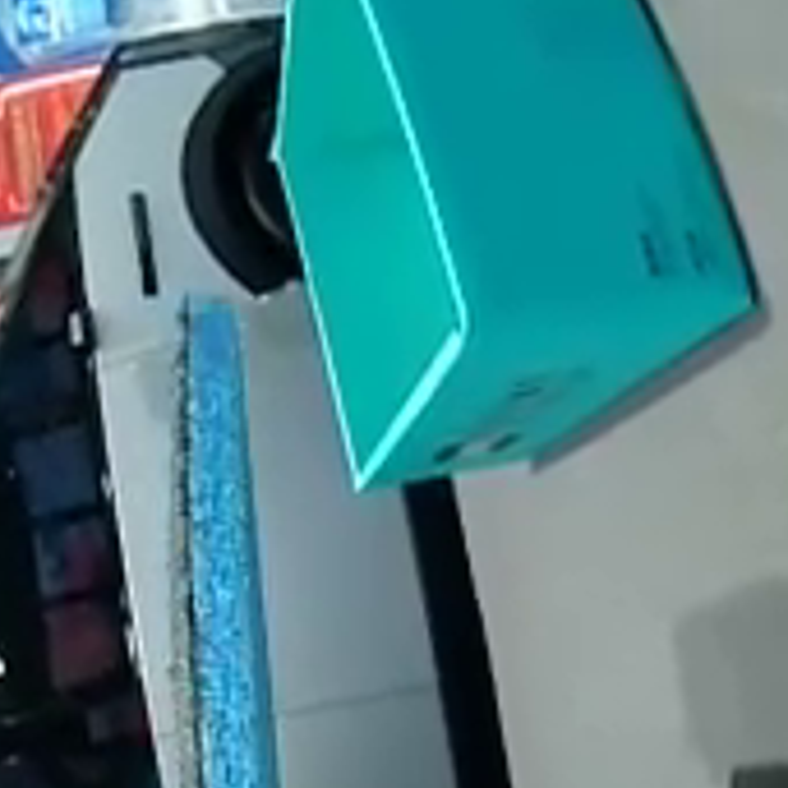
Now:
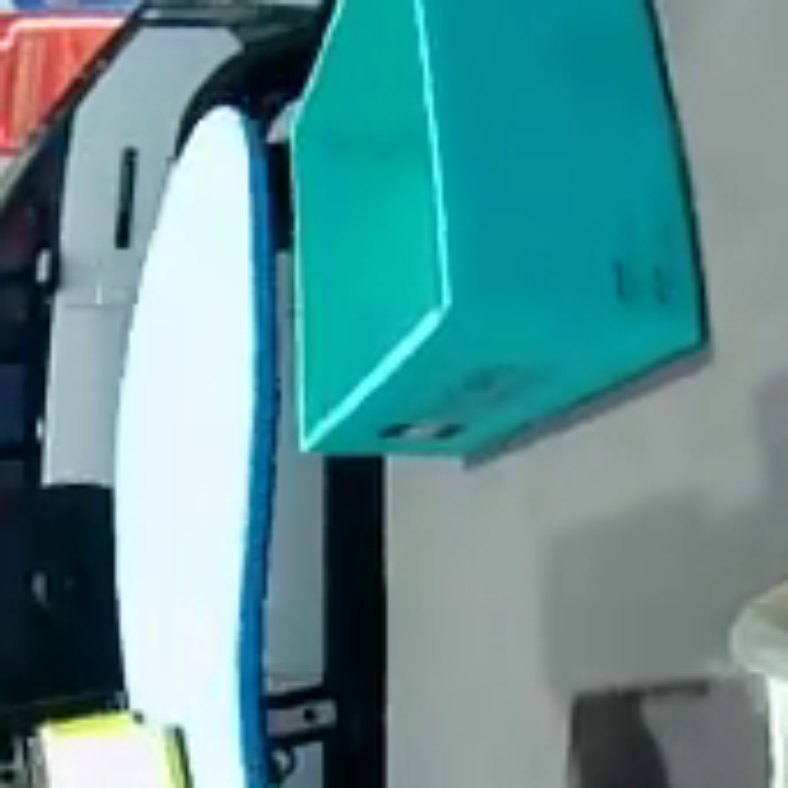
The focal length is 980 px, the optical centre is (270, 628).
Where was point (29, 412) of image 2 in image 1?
[95, 470]
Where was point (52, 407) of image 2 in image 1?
[116, 462]
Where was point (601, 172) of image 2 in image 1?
[605, 137]
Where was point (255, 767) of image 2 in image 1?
moved
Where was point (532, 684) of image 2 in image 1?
[643, 692]
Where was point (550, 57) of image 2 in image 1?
[521, 21]
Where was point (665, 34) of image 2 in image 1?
out of view
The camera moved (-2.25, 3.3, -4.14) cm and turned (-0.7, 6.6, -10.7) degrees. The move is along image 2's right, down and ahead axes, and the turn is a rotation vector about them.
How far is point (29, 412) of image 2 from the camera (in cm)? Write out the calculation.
Match in image 1: (95, 470)
Lens distortion: too large to triangulate
Depth ≈ 274.2 cm
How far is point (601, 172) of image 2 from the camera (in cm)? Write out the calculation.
Match in image 1: (605, 137)
Lens distortion: too large to triangulate
Depth ≈ 42.6 cm
